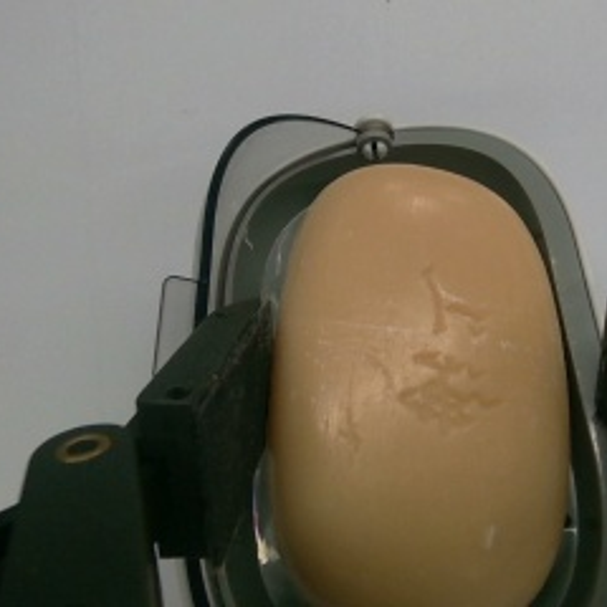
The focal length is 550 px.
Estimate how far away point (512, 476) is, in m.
0.076
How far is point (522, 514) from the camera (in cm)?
7.6
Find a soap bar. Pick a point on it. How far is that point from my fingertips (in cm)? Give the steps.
Where the fingertips would meet: pixel (429, 335), depth ~ 11.2 cm
Soap bar: pixel (418, 418), depth ~ 7.7 cm
Ahead = object depth - fingertip depth = 7.7 - 11.2 = -3.5 cm
Right of the fingertips ~ -0.5 cm
Down from the fingertips ~ 1.0 cm
Total distance = sqrt(ahead**2 + right**2 + down**2) = sqrt((-3.5)**2 + (-0.5)**2 + 1.0**2) = 3.7 cm
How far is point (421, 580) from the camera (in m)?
0.073
